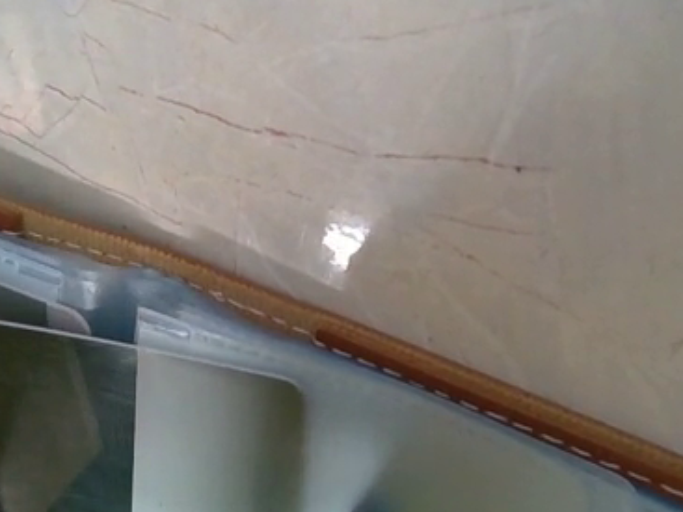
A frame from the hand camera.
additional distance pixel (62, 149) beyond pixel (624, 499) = 0.9 inches
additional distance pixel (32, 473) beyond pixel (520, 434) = 1.0 inches
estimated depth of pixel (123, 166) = 3.6 inches
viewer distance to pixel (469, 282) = 3.0 inches
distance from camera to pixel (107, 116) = 3.5 inches
